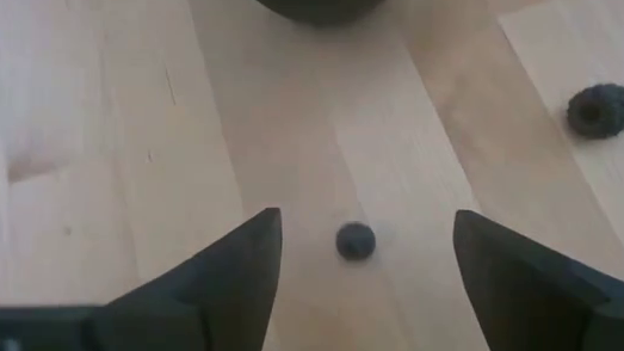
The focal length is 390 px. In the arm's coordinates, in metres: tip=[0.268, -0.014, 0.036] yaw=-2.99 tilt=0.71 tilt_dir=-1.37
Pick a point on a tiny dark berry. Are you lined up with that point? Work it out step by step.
Tiny dark berry: pixel (356, 240)
Where the gripper would land if it went straight down: (368, 256)
Error right in the image ≈ -0.005 m
Error up in the image ≈ 0.006 m
Image right, in the arm's axes = (cos(yaw), sin(yaw)) = (cos(-2.99), sin(-2.99)) = (-0.989, -0.151)
Image up, in the arm's axes = (-sin(yaw), cos(yaw)) = (0.151, -0.989)
Move = error right * image right + error up * image up = -0.005 * (-0.989, -0.151) + 0.006 * (0.151, -0.989) = (0.006, -0.005) m
Goal = tip + move = (0.268, -0.014) + (0.006, -0.005) = (0.274, -0.019) m
Distance to move = sqrt(0.006^2 + (-0.005)^2) = 0.008 m
Lined up (within 0.02 m)? 0.008 < 0.02, so yes
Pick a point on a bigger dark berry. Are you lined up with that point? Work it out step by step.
Bigger dark berry: pixel (601, 109)
Where the gripper would land if it went straight down: (368, 256)
Error right in the image ≈ 0.098 m
Error up in the image ≈ 0.058 m
Image right, in the arm's axes = (cos(yaw), sin(yaw)) = (cos(-2.99), sin(-2.99)) = (-0.989, -0.151)
Image up, in the arm's axes = (-sin(yaw), cos(yaw)) = (0.151, -0.989)
Move = error right * image right + error up * image up = 0.098 * (-0.989, -0.151) + 0.058 * (0.151, -0.989) = (-0.088, -0.072) m
Goal = tip + move = (0.268, -0.014) + (-0.088, -0.072) = (0.180, -0.086) m
Distance to move = sqrt((-0.088)^2 + (-0.072)^2) = 0.114 m
Lined up (within 0.02 m)? 0.114 >= 0.02, so no
